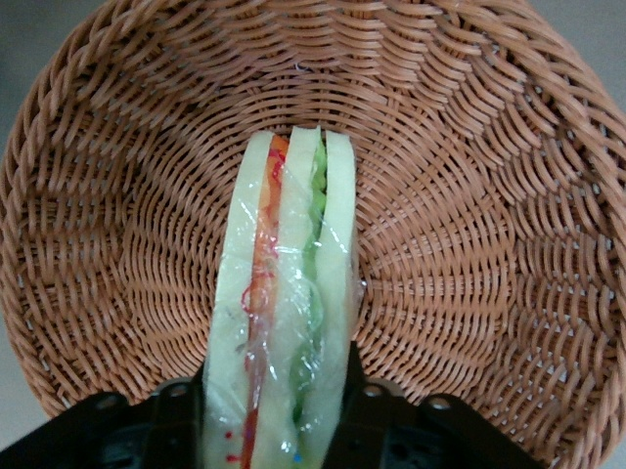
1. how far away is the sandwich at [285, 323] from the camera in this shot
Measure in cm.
approximately 12 cm
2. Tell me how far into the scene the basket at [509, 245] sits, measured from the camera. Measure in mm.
approximately 185 mm
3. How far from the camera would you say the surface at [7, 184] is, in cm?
approximately 17 cm
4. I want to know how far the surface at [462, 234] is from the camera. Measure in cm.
approximately 19 cm
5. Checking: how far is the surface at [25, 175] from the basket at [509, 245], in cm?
approximately 23 cm
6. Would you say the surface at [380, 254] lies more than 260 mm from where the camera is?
no
